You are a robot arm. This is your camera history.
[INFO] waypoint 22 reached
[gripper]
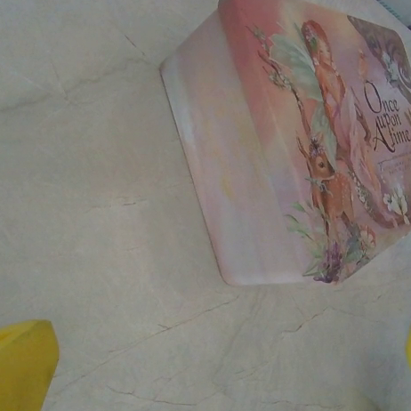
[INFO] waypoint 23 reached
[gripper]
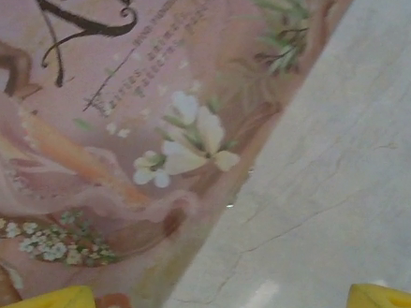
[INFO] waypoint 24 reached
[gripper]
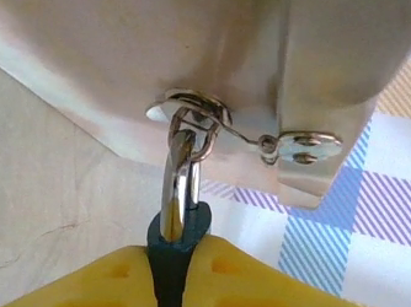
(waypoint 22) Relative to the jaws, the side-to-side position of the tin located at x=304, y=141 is 4 centimeters to the right.
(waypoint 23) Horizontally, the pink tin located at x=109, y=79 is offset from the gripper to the left.
